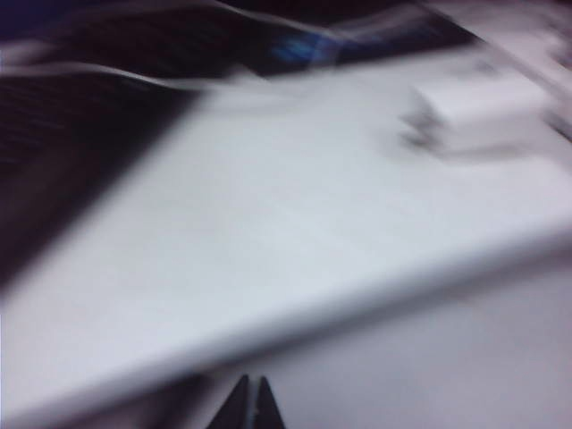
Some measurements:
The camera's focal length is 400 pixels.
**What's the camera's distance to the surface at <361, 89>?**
roughly 342mm

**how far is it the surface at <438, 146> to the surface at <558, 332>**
roughly 125mm

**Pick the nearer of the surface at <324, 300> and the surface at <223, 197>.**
the surface at <324, 300>

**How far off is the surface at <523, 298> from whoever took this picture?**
roughly 237mm

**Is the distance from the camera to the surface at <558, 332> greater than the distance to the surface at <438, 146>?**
no

